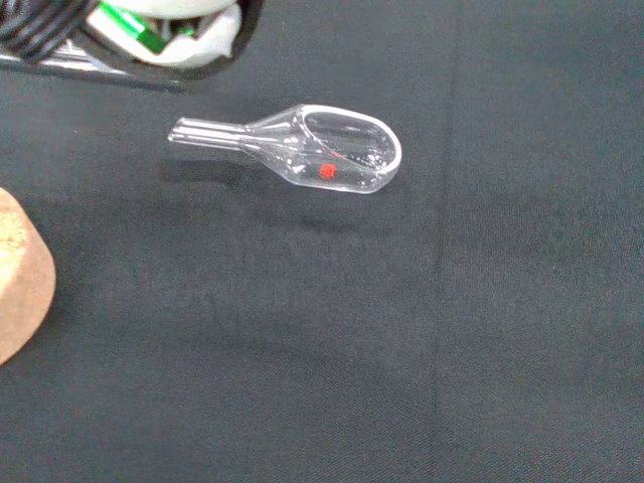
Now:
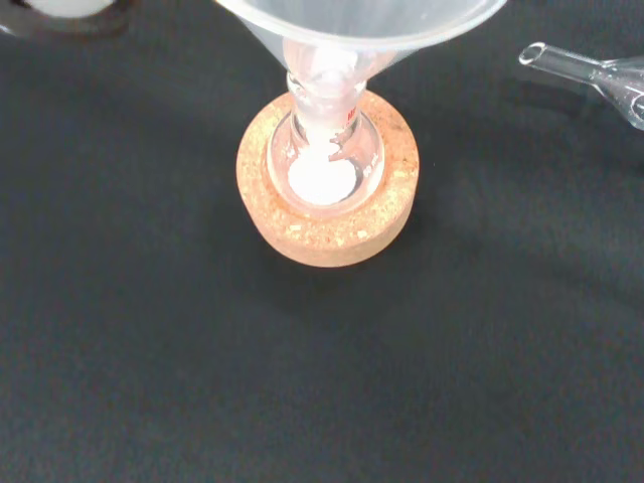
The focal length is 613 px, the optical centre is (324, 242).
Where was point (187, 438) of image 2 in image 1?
out of view
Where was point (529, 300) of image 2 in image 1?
[187, 377]
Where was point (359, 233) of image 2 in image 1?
out of view
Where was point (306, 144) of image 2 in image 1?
out of view
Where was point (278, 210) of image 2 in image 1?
out of view
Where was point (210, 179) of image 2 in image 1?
out of view
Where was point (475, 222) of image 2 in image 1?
[126, 304]
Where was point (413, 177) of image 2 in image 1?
[17, 256]
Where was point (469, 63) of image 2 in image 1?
[125, 152]
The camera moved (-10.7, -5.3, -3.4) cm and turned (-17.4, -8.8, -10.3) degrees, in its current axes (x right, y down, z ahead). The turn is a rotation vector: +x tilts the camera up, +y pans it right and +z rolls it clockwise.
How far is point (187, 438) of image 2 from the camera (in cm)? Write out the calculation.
Match in image 1: out of view, so can't triangulate
Depth by eye ≈ 25.9 cm
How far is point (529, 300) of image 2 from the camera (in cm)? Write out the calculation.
Match in image 1: (187, 377)
Lens distortion: small
Without the rotation = (187, 377) rotated by (17.4, 8.8, 10.3) degrees = (280, 171)
Shift in x = 280 − 529 = -249 px
Pixels from centre = 280 − 324 = -44 px
Depth = (focal length × move right − pixels from centre × move ahead) / shift = (613 × (-10.7) − (-44) × (-3.4)) / (-249) = (-6559.1 − 149.6) / (-249) = -6708.7 / (-249) = 26.9 cm
